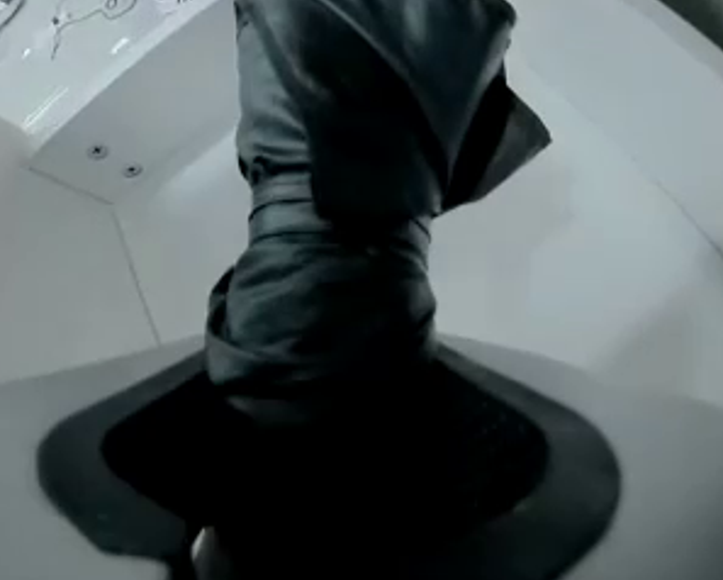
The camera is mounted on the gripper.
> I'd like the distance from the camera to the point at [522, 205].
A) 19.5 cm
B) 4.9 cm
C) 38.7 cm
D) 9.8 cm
A)
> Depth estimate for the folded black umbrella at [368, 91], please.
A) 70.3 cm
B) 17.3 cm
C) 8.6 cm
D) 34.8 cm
C)
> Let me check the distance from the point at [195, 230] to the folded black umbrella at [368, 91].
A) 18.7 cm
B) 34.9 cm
A)
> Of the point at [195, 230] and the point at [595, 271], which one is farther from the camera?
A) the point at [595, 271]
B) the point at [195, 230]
B)
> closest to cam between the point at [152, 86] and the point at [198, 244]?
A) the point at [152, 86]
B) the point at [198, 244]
A)
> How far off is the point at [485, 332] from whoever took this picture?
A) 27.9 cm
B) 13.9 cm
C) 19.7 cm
C)
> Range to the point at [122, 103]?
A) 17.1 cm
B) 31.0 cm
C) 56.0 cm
A)
